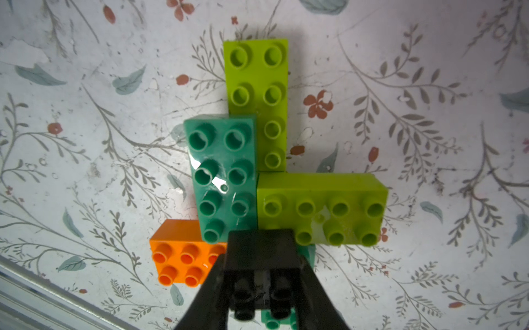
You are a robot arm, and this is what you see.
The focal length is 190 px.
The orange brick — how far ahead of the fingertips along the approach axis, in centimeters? About 1.0 centimetres.
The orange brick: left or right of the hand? Left.
